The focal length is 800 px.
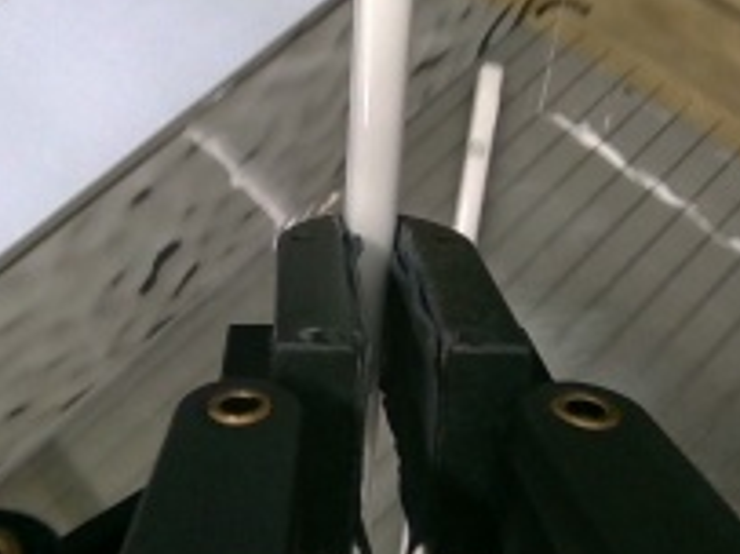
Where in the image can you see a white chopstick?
[388,5]

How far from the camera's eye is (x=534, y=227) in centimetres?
23.6

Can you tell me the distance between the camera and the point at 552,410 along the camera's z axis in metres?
0.07

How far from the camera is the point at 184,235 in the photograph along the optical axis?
7.97 inches

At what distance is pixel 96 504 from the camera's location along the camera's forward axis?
0.21 metres

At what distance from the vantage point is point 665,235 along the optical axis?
23.4 cm

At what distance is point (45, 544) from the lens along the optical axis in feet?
0.19

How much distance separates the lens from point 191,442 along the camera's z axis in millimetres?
64

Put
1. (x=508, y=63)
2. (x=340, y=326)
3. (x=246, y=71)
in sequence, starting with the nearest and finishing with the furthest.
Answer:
(x=340, y=326) → (x=246, y=71) → (x=508, y=63)

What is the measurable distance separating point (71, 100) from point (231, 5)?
0.07 m

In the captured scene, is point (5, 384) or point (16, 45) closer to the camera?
point (5, 384)

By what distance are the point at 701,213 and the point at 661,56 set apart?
54 millimetres

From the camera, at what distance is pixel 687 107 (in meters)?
0.25

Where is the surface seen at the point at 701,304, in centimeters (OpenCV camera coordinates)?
(8.9, 0.7, 22.6)

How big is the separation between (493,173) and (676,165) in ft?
0.17

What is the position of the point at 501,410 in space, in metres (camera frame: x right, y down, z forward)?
(0.012, 0.012, 0.076)

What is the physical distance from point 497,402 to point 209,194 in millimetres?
138

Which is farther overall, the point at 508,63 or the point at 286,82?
the point at 508,63
